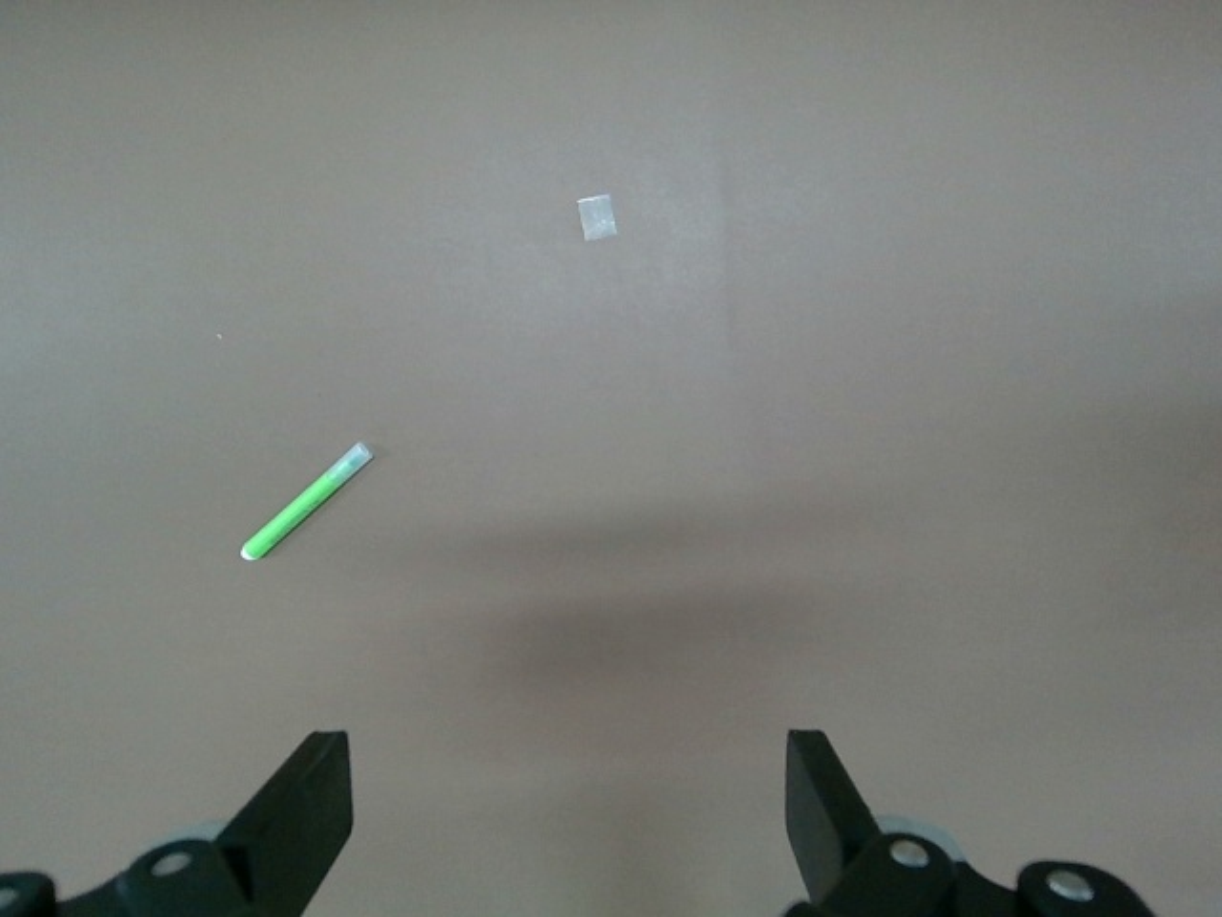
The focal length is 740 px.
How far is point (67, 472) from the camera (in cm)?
58.7
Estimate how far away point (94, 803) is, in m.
0.629
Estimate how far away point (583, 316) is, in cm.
55.6
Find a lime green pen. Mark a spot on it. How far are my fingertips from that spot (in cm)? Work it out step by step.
Where the fingertips would meet: at (570, 746), depth ≈ 16.4 cm
Lime green pen: at (302, 505), depth ≈ 58.0 cm
Ahead = object depth − fingertip depth = 58.0 − 16.4 = 41.6 cm
Right of the fingertips ≈ -23.7 cm
Down from the fingertips ≈ -3.2 cm
Distance = √(ahead² + right² + down²) = √(41.6² + (-23.7)² + (-3.2)²) = 48.0 cm
